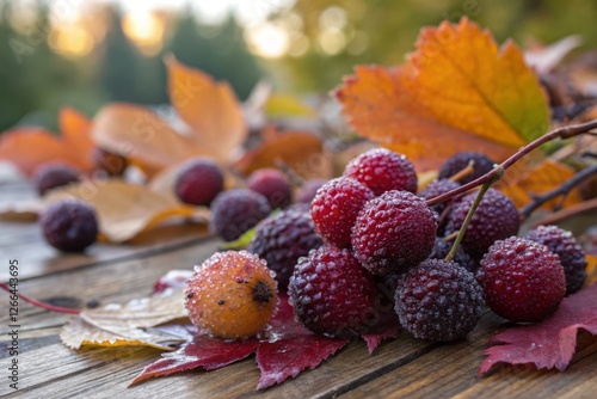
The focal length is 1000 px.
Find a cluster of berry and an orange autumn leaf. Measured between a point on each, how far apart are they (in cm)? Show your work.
Cluster of berry: at (398, 256), depth ≈ 21.7 cm
Orange autumn leaf: at (448, 97), depth ≈ 28.3 cm
Difference across the image ≈ 4.6 cm
Depth difference = 28.3 - 21.7 = 6.6 cm
Distance = sqrt(difference across the image^2 + depth difference^2) = sqrt(4.6^2 + 6.6^2) = 8.0 cm
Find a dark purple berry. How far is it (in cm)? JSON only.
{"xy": [332, 293], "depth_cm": 22.2}
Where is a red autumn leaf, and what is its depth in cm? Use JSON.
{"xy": [270, 351], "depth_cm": 22.2}
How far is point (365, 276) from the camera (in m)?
0.227
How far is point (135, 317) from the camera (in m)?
0.249
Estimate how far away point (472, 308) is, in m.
0.217
